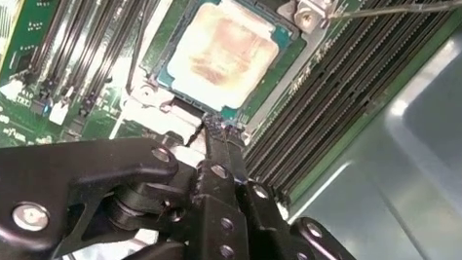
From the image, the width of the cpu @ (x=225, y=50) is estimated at 4.3 centimetres.
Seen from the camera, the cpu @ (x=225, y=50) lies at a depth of 18.1 centimetres.
